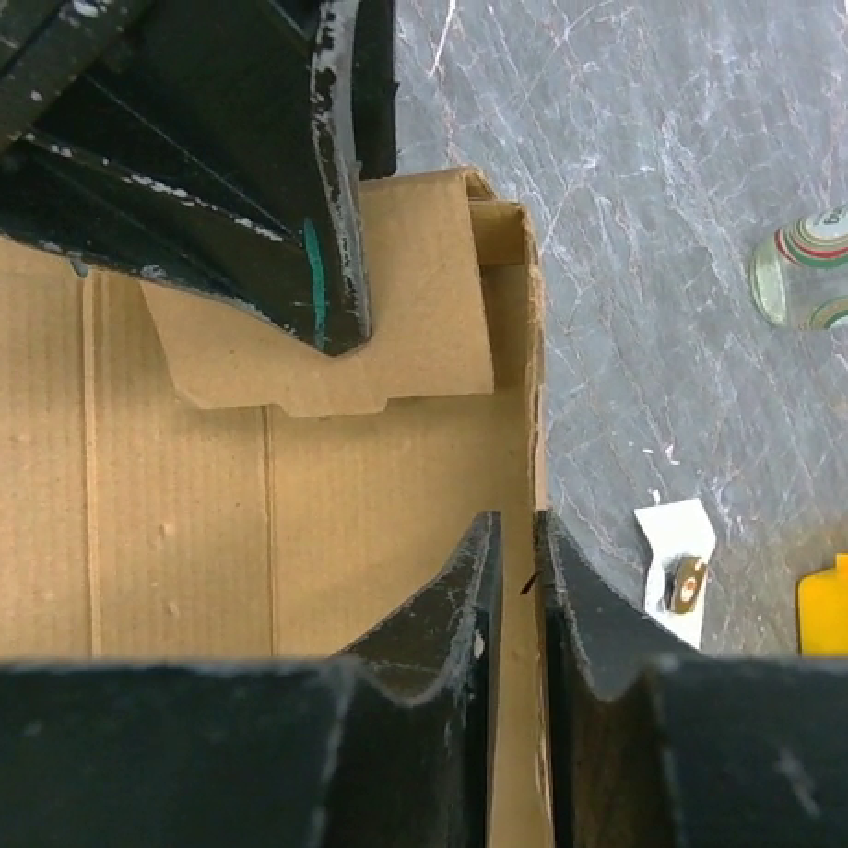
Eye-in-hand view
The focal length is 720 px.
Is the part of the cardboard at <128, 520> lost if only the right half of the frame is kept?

Yes

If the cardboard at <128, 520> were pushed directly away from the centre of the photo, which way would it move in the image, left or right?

Left

